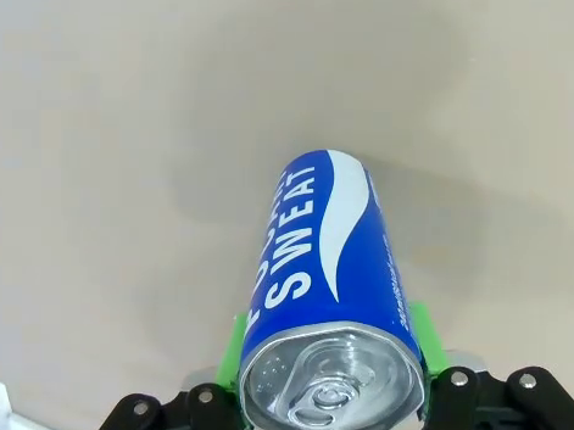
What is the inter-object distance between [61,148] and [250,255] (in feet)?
0.41

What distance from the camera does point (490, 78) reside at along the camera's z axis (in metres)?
0.20

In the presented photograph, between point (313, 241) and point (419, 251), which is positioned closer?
point (313, 241)

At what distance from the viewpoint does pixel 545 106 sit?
201mm

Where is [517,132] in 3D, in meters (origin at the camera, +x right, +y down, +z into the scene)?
(0.121, -0.044, 0.209)

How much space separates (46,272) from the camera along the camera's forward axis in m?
0.26

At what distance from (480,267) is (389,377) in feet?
0.53

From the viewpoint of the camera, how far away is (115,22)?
0.650 ft

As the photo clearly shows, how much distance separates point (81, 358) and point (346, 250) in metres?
0.26

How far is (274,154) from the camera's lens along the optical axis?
22.3 centimetres

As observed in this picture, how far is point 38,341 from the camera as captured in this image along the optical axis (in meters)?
0.29

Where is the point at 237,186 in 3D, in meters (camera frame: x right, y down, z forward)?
(-0.027, -0.015, 0.232)

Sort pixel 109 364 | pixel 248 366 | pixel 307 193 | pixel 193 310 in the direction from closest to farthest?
pixel 248 366 → pixel 307 193 → pixel 193 310 → pixel 109 364

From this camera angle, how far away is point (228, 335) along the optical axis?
0.902 feet

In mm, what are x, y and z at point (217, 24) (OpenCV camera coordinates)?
(-35, -91, 197)

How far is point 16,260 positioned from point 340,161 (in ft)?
0.74

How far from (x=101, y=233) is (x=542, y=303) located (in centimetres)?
28.3

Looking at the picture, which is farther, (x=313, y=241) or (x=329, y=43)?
(x=329, y=43)

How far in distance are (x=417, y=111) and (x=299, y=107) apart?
5.9 cm

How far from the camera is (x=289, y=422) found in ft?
0.39

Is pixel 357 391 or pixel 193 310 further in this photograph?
pixel 193 310

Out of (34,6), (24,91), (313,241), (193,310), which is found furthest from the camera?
(193,310)

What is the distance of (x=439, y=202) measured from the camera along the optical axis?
0.749ft
